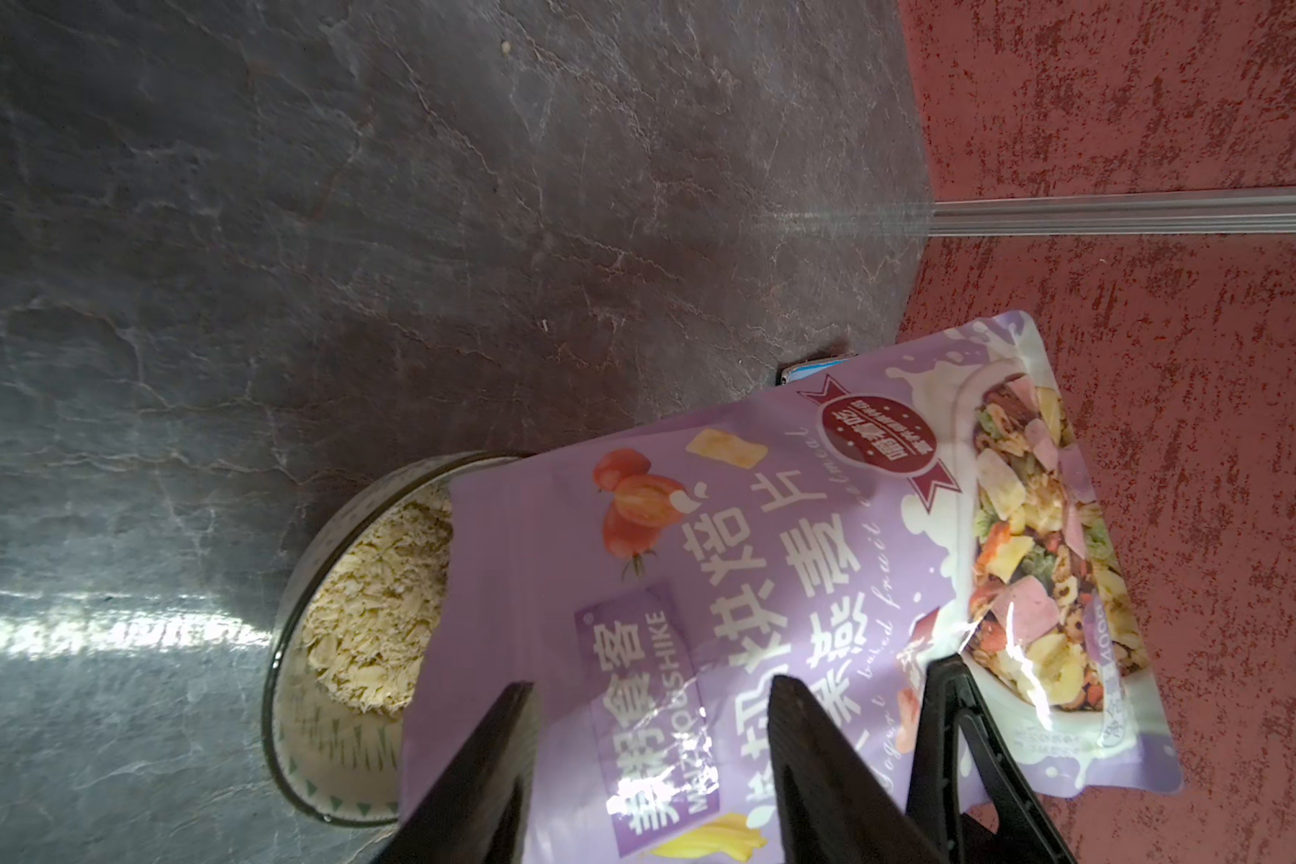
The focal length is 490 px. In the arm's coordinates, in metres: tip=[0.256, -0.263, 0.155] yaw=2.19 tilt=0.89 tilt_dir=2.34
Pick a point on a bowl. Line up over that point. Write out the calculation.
Bowl: at (286, 621)
Where the gripper would land: (575, 646)
Error right in the image ≈ -0.039 m
Error up in the image ≈ -0.001 m
Image right, in the arm's axes = (cos(yaw), sin(yaw)) = (cos(2.19), sin(2.19)) = (-0.580, 0.814)
Image up, in the arm's axes = (-sin(yaw), cos(yaw)) = (-0.814, -0.580)
Move = error right * image right + error up * image up = -0.039 * (-0.580, 0.814) + (-0.001) * (-0.814, -0.580) = (0.023, -0.031) m
Goal = tip + move = (0.256, -0.263) + (0.023, -0.031) = (0.279, -0.294) m
Length of the move = sqrt(0.023^2 + (-0.031)^2) = 0.039 m
Lined up to begin with (within 0.02 m)? 0.039 >= 0.02, so no
